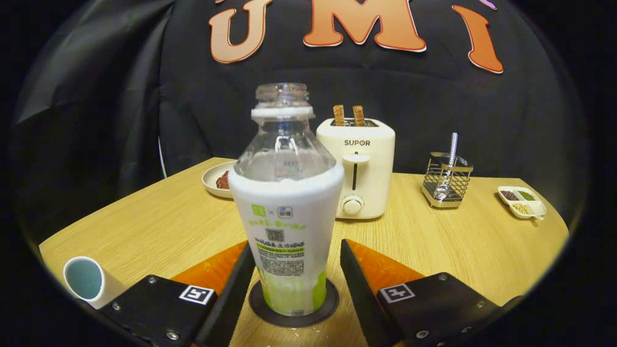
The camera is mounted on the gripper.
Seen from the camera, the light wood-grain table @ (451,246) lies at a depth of 19.1 cm.
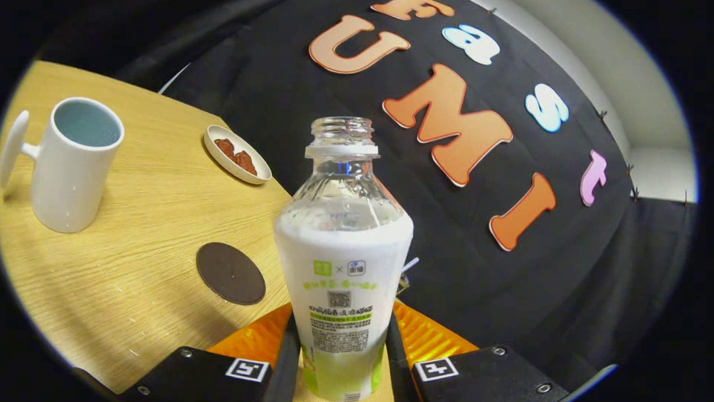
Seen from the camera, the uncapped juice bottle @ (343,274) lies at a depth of 7.9 cm.
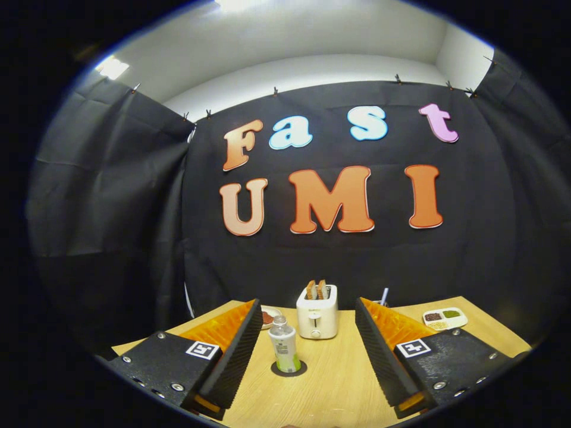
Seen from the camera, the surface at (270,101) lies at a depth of 99.7 cm.
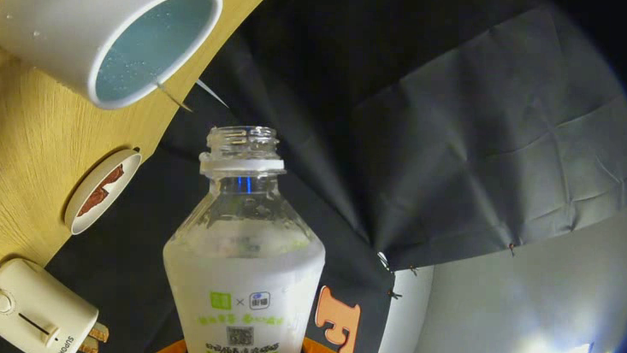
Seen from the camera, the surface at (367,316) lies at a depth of 112.2 cm.
